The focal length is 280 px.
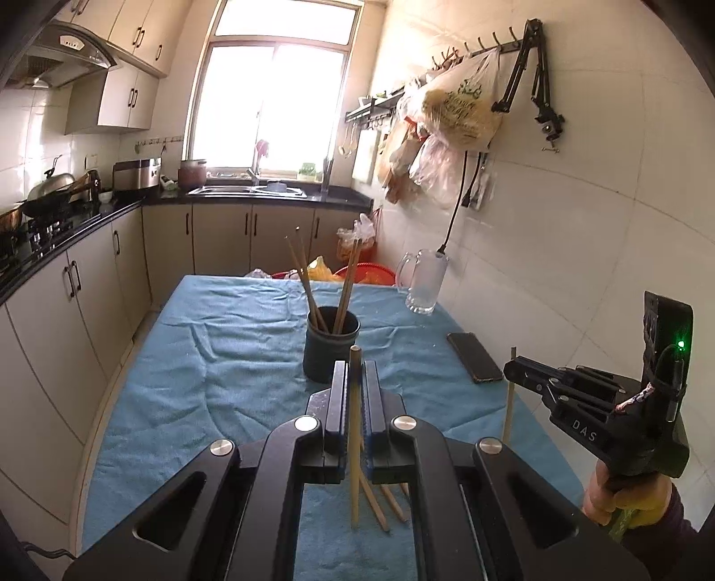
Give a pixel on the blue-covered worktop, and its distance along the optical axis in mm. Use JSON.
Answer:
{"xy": [224, 358], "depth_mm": 425}

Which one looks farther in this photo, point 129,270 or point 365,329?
point 129,270

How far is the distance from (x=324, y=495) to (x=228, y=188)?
1.836 m

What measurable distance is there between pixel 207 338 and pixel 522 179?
2.685 ft

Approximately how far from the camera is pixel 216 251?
149.8 centimetres

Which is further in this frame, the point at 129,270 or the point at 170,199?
the point at 170,199

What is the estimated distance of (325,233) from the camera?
64.13 inches

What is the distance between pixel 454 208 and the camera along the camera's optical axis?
2.747 ft

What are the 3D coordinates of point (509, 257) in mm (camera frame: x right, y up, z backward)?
(411, 109, -649)

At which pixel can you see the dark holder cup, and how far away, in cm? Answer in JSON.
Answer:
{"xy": [332, 342], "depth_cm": 38.7}

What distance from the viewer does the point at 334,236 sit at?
5.438 feet

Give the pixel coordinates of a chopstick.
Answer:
[354, 447]

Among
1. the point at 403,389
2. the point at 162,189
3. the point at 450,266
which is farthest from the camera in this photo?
the point at 162,189

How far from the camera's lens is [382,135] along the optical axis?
1.436 meters

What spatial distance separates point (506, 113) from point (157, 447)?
1.052 m

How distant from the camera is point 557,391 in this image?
0.148 m

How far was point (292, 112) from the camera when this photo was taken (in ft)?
5.667

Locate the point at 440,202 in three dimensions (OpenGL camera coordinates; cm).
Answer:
(27.8, 31.2, -83.5)

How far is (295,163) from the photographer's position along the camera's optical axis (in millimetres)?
1945

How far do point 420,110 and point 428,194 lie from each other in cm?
28.5
